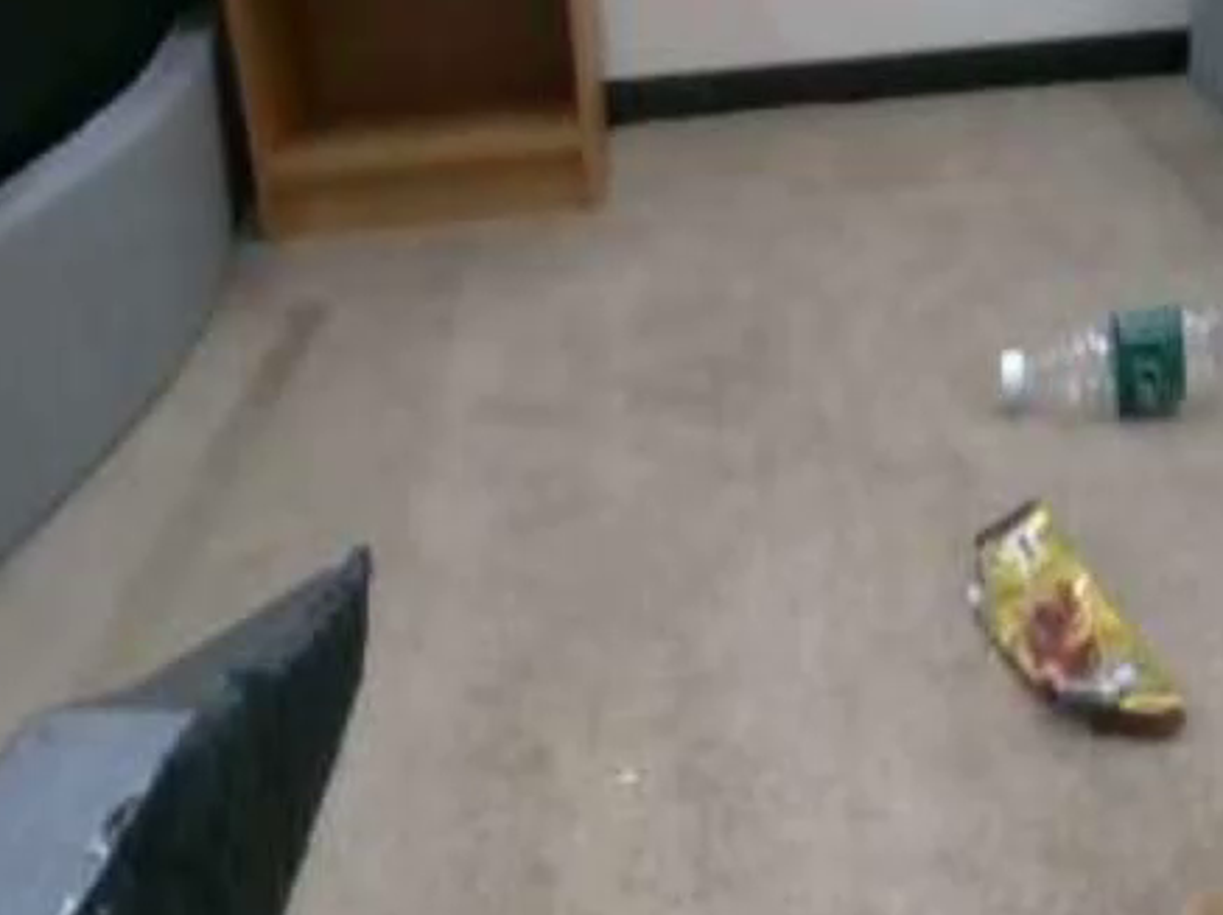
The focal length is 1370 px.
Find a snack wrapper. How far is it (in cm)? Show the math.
Pixel: (1039, 608)
Opposite edges: (1021, 676), (1115, 606)
Size in the image = sqrt((1115 - 1021)^2 + (676 - 606)^2) = 117 px
Physical size: about 7.6 cm
Distance = focal length * physical size / size in the image = 1370 * 7.6 / 117 = 89.0 cm
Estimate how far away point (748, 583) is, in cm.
97.5
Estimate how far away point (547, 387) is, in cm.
125.5
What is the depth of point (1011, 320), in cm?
130.6
